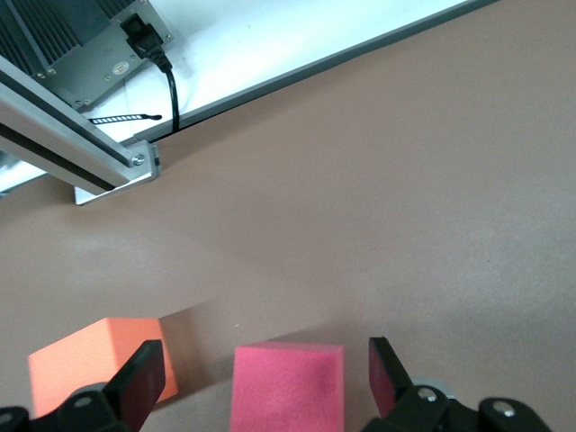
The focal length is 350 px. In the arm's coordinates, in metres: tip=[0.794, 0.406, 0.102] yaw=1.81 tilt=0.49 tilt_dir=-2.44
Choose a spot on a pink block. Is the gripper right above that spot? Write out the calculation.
Pink block: pixel (289, 384)
Spot straight below the gripper: (300, 339)
Gap right in the image ≈ 0.002 m
Gap up in the image ≈ -0.023 m
Image right, in the arm's axes = (cos(yaw), sin(yaw)) = (cos(1.81), sin(1.81)) = (-0.237, 0.972)
Image up, in the arm's axes = (-sin(yaw), cos(yaw)) = (-0.972, -0.237)
Move = gap right × image right + gap up × image up = 0.002 × (-0.237, 0.972) + (-0.023) × (-0.972, -0.237) = (0.022, 0.007) m
New position = tip + move = (0.794, 0.406) + (0.022, 0.007) = (0.816, 0.413) m
Length of the move = √(0.022² + 0.007²) = 0.023 m
Lined up (within 0.02 m)? 0.023 ≥ 0.02, so no
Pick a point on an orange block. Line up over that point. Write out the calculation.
Orange block: pixel (85, 359)
Spot straight below the gripper: (300, 339)
Gap right in the image ≈ -0.132 m
Gap up in the image ≈ -0.010 m
Image right, in the arm's axes = (cos(yaw), sin(yaw)) = (cos(1.81), sin(1.81)) = (-0.237, 0.972)
Image up, in the arm's axes = (-sin(yaw), cos(yaw)) = (-0.972, -0.237)
Move = gap right × image right + gap up × image up = -0.132 × (-0.237, 0.972) + (-0.010) × (-0.972, -0.237) = (0.041, -0.126) m
New position = tip + move = (0.794, 0.406) + (0.041, -0.126) = (0.835, 0.280) m
Length of the move = √(0.041² + (-0.126)²) = 0.133 m
Lined up before the move (within 0.02 m)? 0.133 ≥ 0.02, so no
